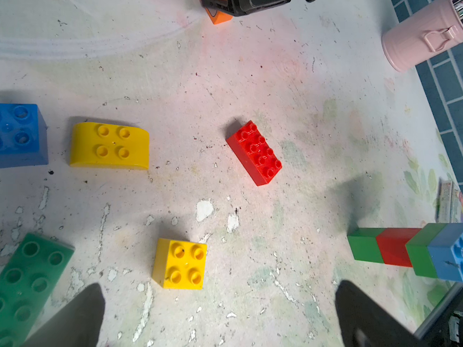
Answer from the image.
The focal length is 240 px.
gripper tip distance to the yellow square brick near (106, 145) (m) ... 0.144
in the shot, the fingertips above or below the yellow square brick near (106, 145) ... below
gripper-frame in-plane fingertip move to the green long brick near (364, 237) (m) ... 0.187 right, 0.144 down
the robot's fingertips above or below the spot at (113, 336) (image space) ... above
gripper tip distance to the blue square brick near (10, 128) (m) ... 0.159
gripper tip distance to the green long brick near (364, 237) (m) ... 0.286
